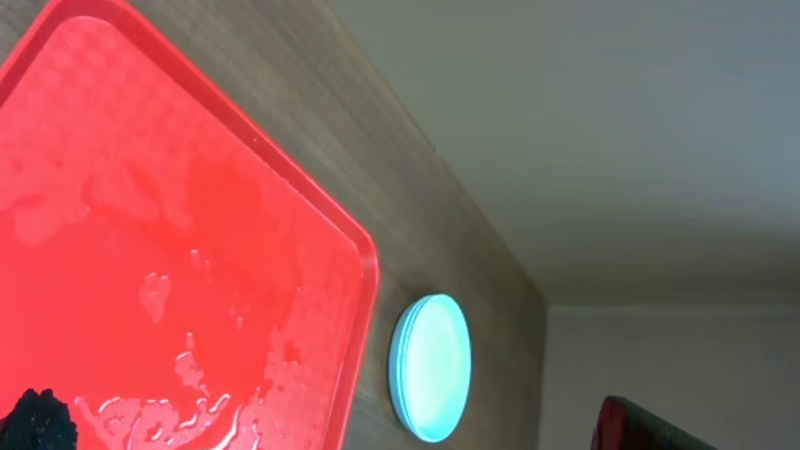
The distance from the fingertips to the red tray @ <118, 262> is 12.1 inches.
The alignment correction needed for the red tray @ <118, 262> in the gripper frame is 5.9 inches left and 4.0 inches down.
